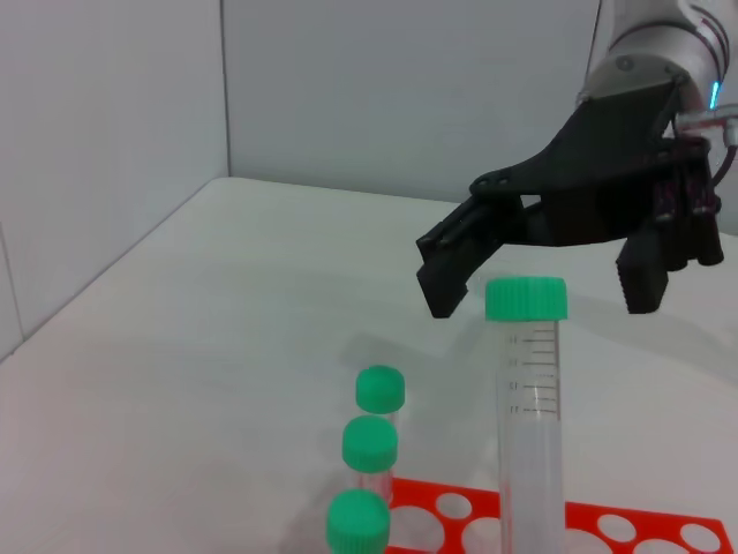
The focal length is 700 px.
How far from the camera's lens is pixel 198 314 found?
1.779 ft

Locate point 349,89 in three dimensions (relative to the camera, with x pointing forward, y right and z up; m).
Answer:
(0.749, -0.012, 0.203)

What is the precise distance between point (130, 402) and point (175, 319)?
3.92 inches

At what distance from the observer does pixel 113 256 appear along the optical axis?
600 millimetres

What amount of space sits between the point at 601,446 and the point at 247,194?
1.525 ft

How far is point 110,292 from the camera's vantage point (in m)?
0.563

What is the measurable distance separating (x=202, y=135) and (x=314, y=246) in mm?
184

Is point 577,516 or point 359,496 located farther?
point 577,516

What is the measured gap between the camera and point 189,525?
14.41 inches

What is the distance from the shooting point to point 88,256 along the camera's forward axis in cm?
56.2

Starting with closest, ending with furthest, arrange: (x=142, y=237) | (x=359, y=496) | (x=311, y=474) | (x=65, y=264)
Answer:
(x=359, y=496) < (x=311, y=474) < (x=65, y=264) < (x=142, y=237)

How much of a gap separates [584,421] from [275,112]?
484 millimetres

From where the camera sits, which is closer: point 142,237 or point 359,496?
point 359,496

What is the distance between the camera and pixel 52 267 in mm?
517

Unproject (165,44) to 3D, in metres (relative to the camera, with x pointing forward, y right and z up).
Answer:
(0.625, -0.173, 0.208)

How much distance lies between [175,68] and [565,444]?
0.472 metres

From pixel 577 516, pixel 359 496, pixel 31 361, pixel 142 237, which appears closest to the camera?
pixel 359 496

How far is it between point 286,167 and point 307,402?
1.336ft

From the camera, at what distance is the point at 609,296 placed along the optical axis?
609mm

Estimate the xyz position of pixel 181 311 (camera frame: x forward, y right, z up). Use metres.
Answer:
(0.546, -0.139, -0.024)

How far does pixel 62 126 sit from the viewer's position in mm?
500

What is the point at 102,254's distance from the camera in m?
0.582

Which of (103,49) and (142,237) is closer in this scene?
(103,49)
